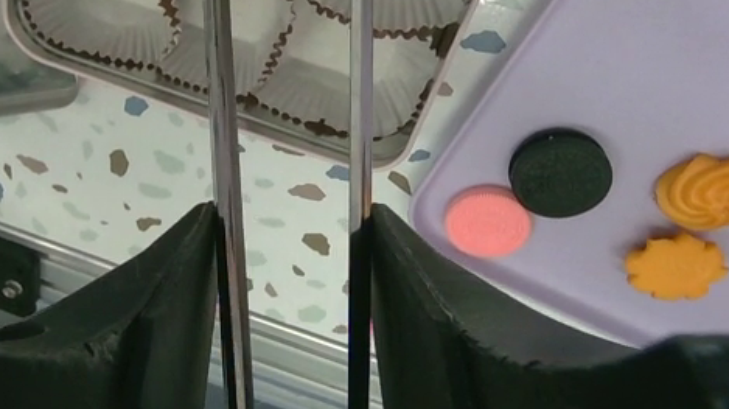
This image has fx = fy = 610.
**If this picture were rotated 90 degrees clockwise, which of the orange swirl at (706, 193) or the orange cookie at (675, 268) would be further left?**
The orange cookie.

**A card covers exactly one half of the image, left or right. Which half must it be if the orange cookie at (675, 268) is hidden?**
Right.

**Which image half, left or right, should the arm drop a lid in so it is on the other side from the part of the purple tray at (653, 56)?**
Left.

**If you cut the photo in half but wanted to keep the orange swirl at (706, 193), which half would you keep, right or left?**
Right.

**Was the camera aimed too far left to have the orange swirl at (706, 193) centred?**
Yes.

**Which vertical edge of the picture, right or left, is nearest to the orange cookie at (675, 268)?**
Right.

